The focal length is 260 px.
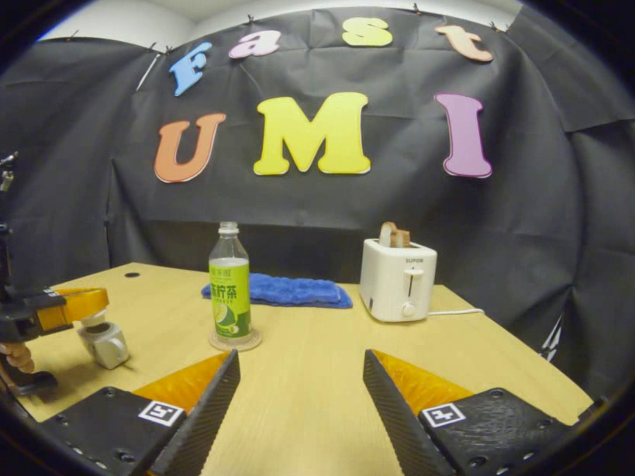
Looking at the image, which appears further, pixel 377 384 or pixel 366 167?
pixel 366 167

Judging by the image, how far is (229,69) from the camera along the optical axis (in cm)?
77.6

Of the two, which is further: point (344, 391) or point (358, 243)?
point (358, 243)

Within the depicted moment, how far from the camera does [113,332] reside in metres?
0.234

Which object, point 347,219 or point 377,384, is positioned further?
point 347,219

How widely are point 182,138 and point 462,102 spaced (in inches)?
39.94

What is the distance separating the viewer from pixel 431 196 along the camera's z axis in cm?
61.8

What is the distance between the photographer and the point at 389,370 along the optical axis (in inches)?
4.48

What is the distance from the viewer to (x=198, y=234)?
0.798 metres

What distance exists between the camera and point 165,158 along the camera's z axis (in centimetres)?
84.9

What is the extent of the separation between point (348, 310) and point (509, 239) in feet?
1.652

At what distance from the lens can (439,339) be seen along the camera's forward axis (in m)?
0.376

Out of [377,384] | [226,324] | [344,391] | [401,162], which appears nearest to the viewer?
[377,384]

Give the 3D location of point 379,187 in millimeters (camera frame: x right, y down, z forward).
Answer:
(170, -155, 656)

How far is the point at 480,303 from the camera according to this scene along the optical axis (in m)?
0.594

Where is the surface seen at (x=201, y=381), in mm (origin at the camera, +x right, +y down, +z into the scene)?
(-57, 82, 96)

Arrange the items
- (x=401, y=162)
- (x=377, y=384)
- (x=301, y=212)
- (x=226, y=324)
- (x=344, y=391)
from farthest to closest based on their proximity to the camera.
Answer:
(x=301, y=212) > (x=401, y=162) > (x=226, y=324) > (x=344, y=391) > (x=377, y=384)

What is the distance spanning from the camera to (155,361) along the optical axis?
0.265 meters

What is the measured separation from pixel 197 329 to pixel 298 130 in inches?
26.26

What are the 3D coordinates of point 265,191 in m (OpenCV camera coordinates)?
(-0.157, -0.163, 0.739)

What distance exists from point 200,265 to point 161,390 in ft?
2.628

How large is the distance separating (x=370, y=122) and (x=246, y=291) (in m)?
0.616

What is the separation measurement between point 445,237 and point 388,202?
0.194m
